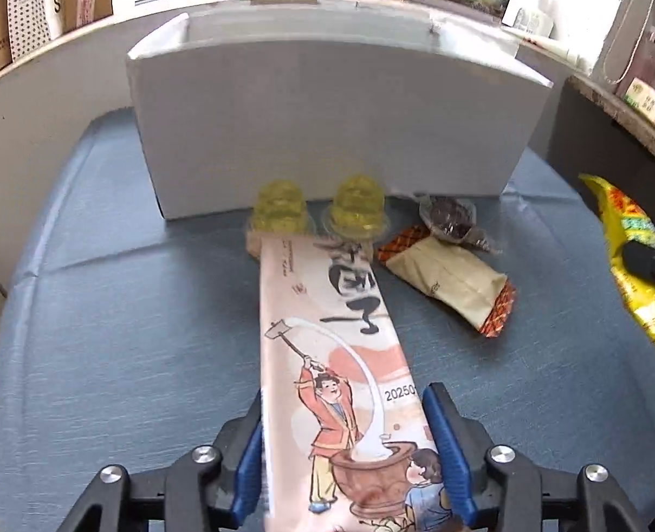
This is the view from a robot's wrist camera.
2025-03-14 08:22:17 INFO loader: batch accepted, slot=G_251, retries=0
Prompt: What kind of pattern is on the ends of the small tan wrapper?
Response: A dark criss-cross pattern on orange-red

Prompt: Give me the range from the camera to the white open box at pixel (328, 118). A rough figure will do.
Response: 0.19 metres

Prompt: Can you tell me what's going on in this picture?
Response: A gripper with blue pads holds a long pink packet over a blue-grey covered table, with small wrapped snacks, two yellow cups and a white box beyond it.

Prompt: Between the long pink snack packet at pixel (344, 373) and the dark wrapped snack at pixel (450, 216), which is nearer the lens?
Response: the long pink snack packet

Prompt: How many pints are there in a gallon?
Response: There are eight pints in a gallon.

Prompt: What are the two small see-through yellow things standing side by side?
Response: They look like little jelly cups.

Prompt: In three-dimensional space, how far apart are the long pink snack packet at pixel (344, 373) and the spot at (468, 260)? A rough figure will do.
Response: 0.12 metres

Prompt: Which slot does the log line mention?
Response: G_251

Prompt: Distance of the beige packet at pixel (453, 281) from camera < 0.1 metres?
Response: no

